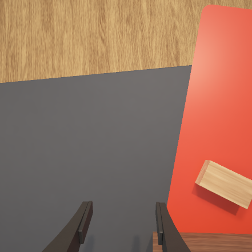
> What is the remaining forward travel for the fingers to reach the block at x=227, y=183? Report lengths in inches. Digits only.
2.8
> Looking at the image, is the block at x=227, y=183 situated on the gripper's left or right?
right
